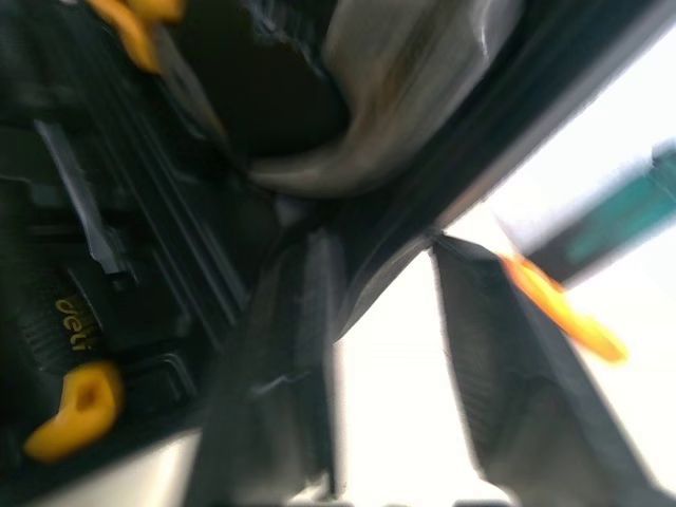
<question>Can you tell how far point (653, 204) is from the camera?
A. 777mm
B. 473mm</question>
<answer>B</answer>
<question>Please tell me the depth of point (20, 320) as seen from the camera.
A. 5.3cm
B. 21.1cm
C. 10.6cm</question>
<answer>C</answer>
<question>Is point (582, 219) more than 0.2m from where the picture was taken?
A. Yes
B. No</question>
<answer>A</answer>
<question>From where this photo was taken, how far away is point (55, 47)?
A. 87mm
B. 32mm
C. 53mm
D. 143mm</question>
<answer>D</answer>
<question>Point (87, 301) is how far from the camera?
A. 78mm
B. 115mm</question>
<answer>B</answer>
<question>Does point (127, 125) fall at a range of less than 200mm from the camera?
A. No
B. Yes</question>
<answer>B</answer>
